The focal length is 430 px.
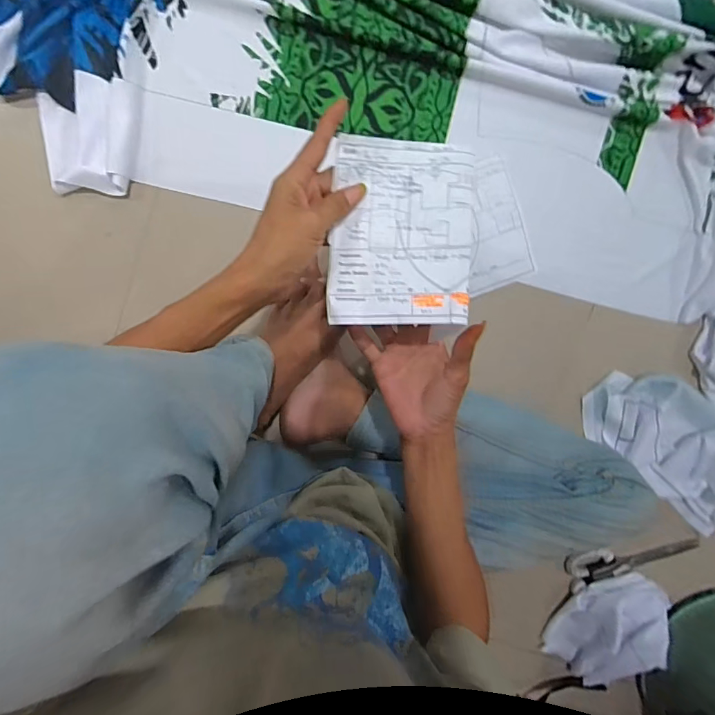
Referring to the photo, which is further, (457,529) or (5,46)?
(5,46)

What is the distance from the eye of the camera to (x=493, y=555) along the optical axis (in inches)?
20.80

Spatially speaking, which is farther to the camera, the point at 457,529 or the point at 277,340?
the point at 277,340

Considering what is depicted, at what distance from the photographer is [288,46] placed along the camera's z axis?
0.534 m

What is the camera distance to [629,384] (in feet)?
1.975

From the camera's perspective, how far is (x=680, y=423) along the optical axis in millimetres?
610

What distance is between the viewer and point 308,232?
13.24 inches

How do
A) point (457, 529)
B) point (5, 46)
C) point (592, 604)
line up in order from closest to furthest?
point (457, 529) < point (5, 46) < point (592, 604)

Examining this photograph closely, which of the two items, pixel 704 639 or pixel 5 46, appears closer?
pixel 5 46

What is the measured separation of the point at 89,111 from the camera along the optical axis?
52.9cm

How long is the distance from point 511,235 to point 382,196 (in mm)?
267

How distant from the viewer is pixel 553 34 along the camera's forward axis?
0.529 m

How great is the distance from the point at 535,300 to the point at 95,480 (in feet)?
1.825

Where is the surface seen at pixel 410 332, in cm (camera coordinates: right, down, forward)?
(5.3, -2.5, 42.9)

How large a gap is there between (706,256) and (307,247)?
1.827 feet

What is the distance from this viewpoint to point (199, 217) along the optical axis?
0.557 meters

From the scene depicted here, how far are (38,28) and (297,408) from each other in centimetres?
53.4

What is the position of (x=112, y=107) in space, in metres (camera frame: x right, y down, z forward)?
(-0.302, -0.308, 0.531)

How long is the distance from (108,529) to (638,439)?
0.682 meters

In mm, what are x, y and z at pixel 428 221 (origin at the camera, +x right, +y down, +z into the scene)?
(60, -116, 365)

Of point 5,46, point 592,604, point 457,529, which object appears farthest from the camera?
point 592,604

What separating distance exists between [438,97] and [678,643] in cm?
88.6

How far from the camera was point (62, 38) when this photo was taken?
1.670ft
